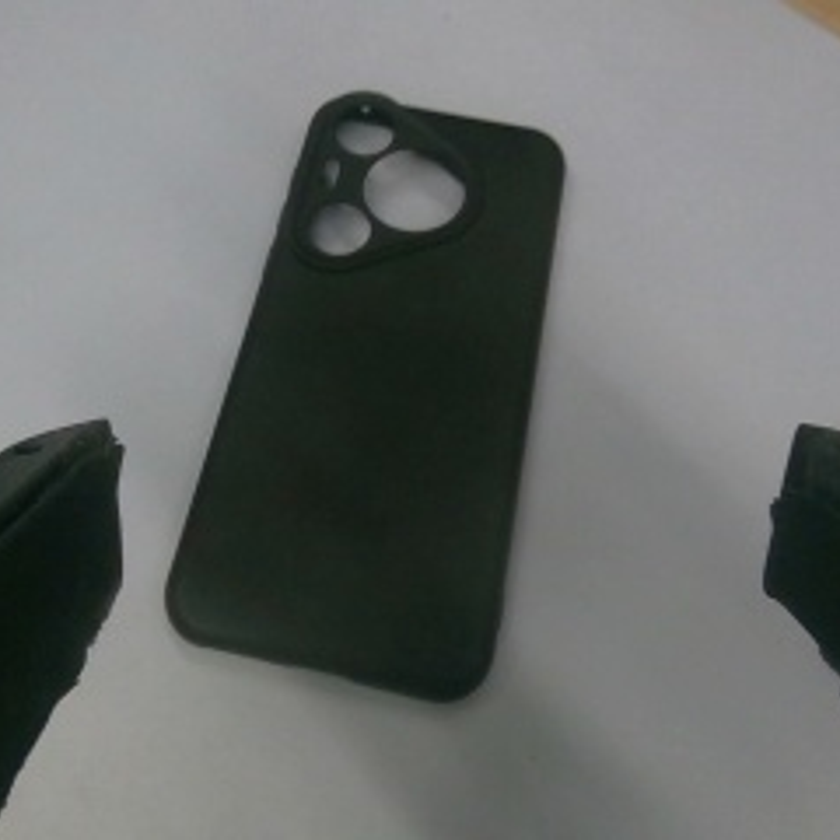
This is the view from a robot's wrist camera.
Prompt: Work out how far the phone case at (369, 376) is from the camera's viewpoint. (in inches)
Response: 7.7in

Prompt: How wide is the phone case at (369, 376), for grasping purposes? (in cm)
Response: 7.6cm

